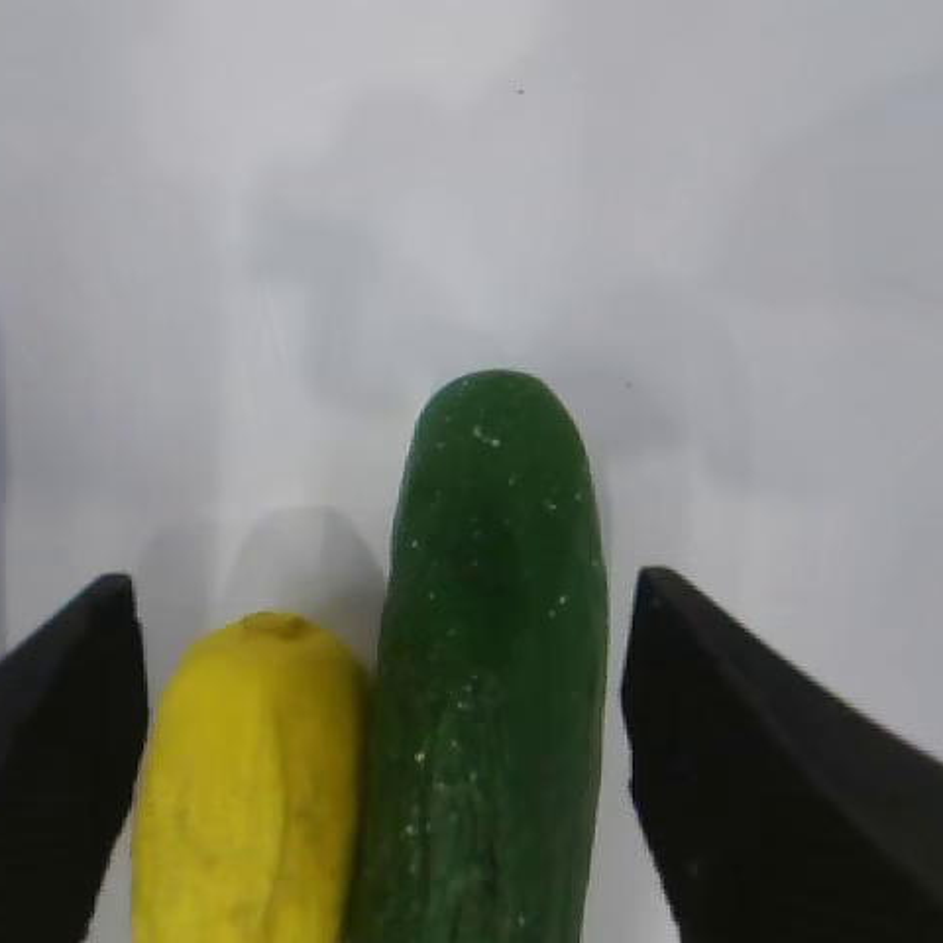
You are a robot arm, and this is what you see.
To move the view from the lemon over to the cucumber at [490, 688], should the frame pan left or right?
right

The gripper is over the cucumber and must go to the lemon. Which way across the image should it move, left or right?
left

